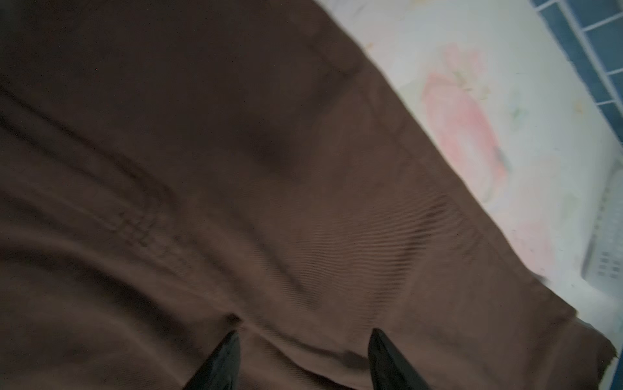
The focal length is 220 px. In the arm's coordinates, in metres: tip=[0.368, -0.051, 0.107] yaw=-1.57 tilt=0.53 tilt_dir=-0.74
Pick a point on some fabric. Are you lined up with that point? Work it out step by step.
Fabric: pixel (228, 184)
Going straight down, the gripper lands at: (260, 269)
Gap right in the picture ≈ -0.023 m
Gap up in the picture ≈ 0.063 m
Picture right, in the arm's axes = (cos(yaw), sin(yaw)) = (cos(-1.57), sin(-1.57)) = (0.001, -1.000)
Picture up, in the arm's axes = (-sin(yaw), cos(yaw)) = (1.000, 0.001)
Move = gap right × picture right + gap up × picture up = -0.023 × (0.001, -1.000) + 0.063 × (1.000, 0.001) = (0.063, 0.023) m
Target = tip + move = (0.368, -0.051) + (0.063, 0.023) = (0.431, -0.028) m
Length of the move = √(0.063² + 0.023²) = 0.067 m
Lined up (within 0.02 m)? 0.067 ≥ 0.02, so no
